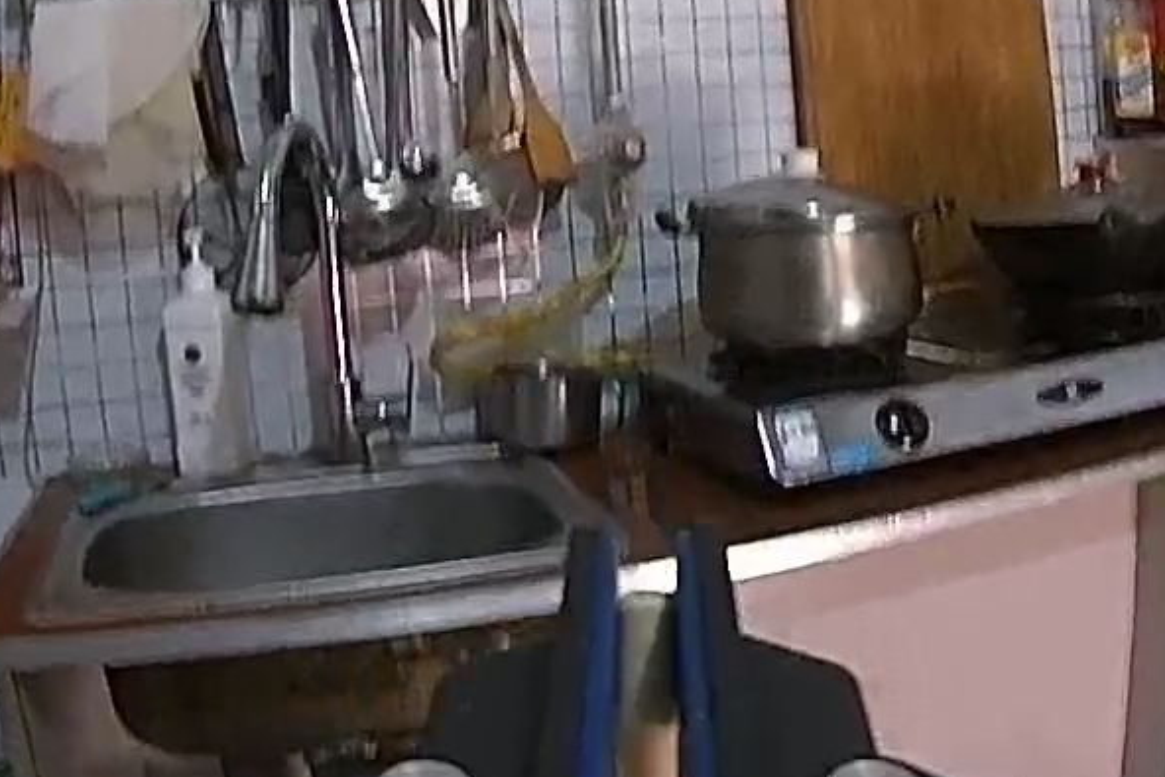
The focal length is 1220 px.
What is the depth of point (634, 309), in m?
1.546
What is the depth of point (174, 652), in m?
0.847
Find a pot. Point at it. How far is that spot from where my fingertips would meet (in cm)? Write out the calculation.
Where the fingertips would meet: pixel (647, 574), depth ≈ 12.9 cm
Pot: pixel (803, 268), depth ≈ 122.8 cm
Forward = object depth - fingertip depth = 122.8 - 12.9 = 109.9 cm
Right of the fingertips ≈ 16.8 cm
Down from the fingertips ≈ -0.8 cm
Total distance = √(forward² + right² + down²) = √(109.9² + 16.8² + (-0.8)²) = 111.2 cm
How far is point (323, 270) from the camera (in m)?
1.362
